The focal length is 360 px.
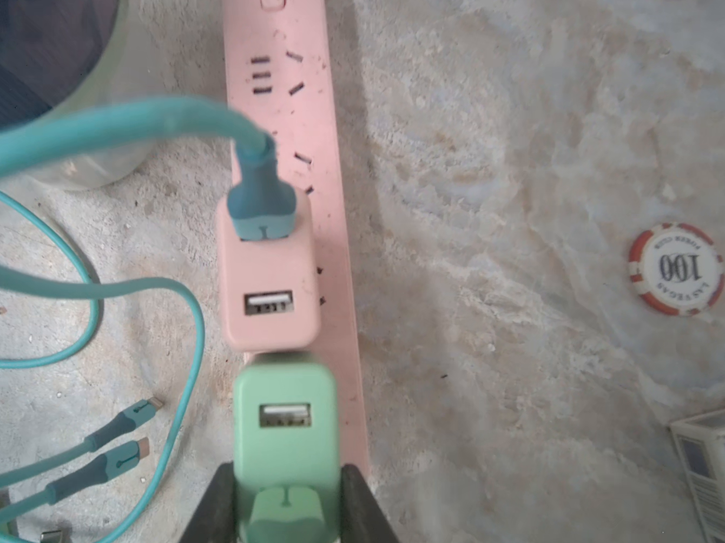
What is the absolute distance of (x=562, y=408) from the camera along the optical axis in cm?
18.9

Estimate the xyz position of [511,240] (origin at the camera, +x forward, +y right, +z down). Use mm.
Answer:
(195, 68, -14)

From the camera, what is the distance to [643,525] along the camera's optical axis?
0.189 m

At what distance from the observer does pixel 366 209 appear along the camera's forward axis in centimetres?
18.3

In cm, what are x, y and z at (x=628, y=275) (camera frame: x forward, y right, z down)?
(20.3, 12.2, 0.2)

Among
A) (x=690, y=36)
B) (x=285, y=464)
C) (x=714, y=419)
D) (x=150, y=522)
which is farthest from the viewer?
(x=690, y=36)

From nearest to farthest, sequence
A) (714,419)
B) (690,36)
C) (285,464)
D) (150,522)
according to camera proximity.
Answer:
(285,464) < (150,522) < (714,419) < (690,36)

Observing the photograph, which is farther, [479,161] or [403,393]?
[479,161]

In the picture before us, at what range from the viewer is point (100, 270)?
152 mm

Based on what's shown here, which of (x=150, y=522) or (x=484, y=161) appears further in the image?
(x=484, y=161)

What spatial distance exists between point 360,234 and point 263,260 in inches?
3.86

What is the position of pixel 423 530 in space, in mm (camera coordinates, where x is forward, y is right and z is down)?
(169, 25, 107)

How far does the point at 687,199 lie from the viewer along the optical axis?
0.705 feet

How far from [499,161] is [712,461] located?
14.2 cm

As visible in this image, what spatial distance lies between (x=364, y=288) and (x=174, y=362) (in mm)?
95

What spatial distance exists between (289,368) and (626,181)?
0.200 m

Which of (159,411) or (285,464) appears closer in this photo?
(285,464)

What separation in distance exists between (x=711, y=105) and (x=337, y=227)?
20.5 centimetres

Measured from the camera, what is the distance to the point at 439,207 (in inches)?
7.48

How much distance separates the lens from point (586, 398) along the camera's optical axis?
0.191 m

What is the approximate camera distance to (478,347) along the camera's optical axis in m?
0.185

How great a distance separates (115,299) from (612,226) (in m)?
0.241

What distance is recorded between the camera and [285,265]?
8.7 cm
